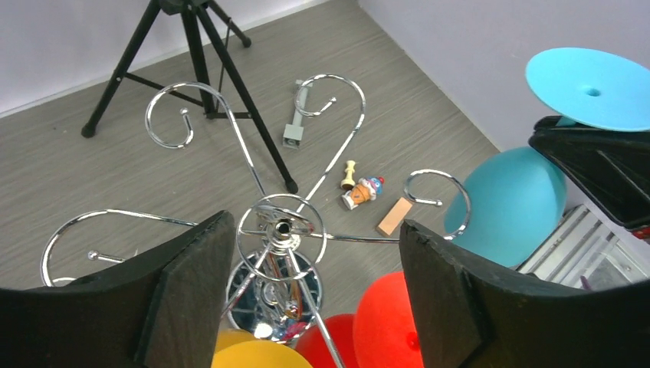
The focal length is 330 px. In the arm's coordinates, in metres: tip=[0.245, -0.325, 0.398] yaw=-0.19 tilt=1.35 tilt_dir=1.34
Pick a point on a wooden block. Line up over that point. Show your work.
Wooden block: pixel (394, 216)
Where the gripper would land: (278, 315)
Error right in the picture ≈ 0.187 m
Error up in the picture ≈ 0.160 m
Picture right, in the arm's axes = (cos(yaw), sin(yaw)) = (cos(-0.19), sin(-0.19)) = (0.982, -0.189)
Picture up, in the arm's axes = (-sin(yaw), cos(yaw)) = (0.189, 0.982)
Move = error right × picture right + error up × picture up = 0.187 × (0.982, -0.189) + 0.160 × (0.189, 0.982) = (0.214, 0.122) m
Goal = tip + move = (0.245, -0.325) + (0.214, 0.122) = (0.459, -0.203) m
Length of the move = √(0.214² + 0.122²) = 0.246 m
Lined up before the move (within 0.02 m)? 0.246 ≥ 0.02, so no
